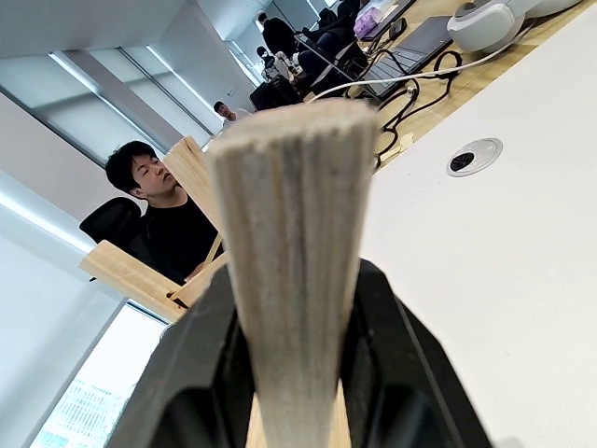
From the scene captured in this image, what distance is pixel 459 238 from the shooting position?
0.874 feet

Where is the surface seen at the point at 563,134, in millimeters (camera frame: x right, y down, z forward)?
(240, -95, 253)

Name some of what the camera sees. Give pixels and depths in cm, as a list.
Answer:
- leg [294, 233]: 5.7 cm

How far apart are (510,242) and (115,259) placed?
385 millimetres

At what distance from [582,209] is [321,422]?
0.245 meters

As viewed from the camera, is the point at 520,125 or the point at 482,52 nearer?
the point at 520,125

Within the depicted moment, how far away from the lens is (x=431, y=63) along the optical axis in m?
0.623

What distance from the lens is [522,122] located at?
0.985 feet

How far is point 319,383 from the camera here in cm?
7.4

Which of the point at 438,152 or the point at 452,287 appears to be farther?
the point at 438,152

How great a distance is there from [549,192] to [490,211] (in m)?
0.044

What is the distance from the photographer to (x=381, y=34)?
124.0 cm

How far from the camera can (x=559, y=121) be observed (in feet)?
0.874

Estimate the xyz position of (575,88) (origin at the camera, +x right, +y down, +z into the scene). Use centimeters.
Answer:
(27.6, -15.2, 27.7)

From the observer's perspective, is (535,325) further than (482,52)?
No

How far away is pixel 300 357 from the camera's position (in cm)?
6.9

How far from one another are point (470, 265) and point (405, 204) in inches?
5.29

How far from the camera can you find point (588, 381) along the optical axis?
0.148 m
